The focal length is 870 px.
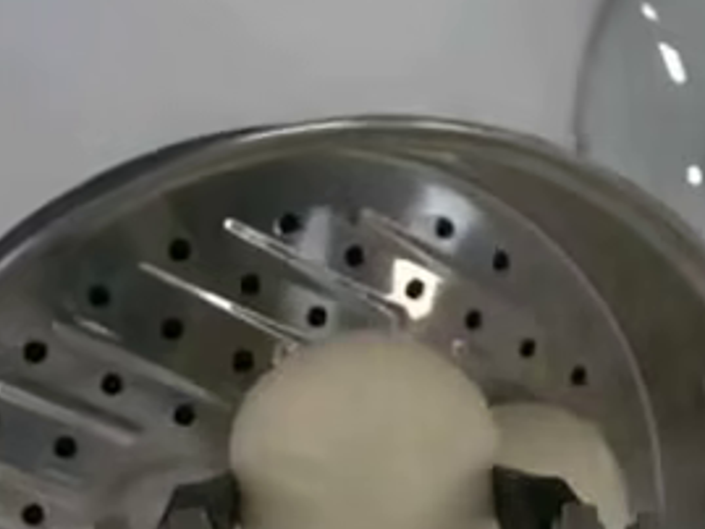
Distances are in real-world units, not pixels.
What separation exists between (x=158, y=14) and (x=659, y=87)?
27.6cm

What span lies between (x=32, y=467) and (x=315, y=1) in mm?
265

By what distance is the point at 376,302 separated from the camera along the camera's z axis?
0.29 metres

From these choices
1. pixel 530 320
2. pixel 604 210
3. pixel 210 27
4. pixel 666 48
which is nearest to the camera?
pixel 604 210

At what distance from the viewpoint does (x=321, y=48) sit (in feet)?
1.40

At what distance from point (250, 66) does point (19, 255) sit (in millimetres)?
250

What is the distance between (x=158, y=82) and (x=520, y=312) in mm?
205

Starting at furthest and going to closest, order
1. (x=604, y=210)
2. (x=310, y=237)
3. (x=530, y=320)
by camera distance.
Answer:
(x=530, y=320), (x=310, y=237), (x=604, y=210)

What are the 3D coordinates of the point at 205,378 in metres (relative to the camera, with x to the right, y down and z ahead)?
(-0.046, 0.036, 0.270)

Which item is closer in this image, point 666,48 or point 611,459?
point 611,459

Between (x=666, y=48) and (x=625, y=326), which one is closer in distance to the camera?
(x=625, y=326)

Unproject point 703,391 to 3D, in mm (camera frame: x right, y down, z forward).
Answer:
(119, 43, 293)

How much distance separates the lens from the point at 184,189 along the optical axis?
0.853 ft

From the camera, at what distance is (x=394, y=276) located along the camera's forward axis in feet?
0.95

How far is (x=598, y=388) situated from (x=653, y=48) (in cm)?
24.7

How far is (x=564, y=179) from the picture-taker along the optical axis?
230 mm

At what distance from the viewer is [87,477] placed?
0.857 ft

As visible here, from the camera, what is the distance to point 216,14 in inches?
16.12

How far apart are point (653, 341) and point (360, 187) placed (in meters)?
0.12

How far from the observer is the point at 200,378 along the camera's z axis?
0.27 m

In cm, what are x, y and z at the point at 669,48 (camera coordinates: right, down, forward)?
(17.6, -12.0, 48.8)

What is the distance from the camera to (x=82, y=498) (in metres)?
0.26
